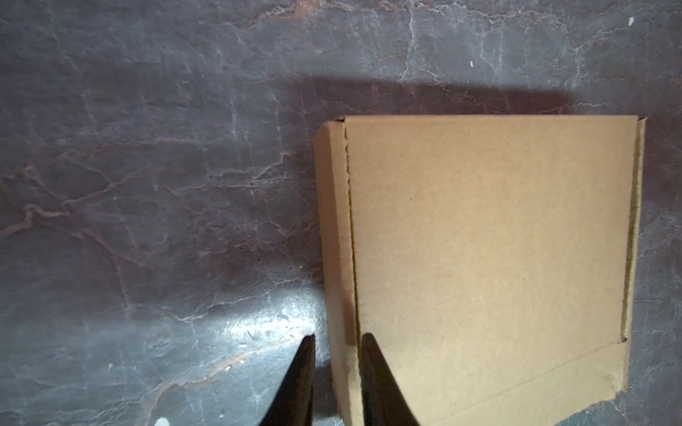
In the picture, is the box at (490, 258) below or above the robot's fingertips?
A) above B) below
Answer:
A) above
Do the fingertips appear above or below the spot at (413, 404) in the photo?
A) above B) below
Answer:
A) above
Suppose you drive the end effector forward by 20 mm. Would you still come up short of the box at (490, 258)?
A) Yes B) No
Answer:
A) Yes
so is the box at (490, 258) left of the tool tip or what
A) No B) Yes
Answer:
A) No
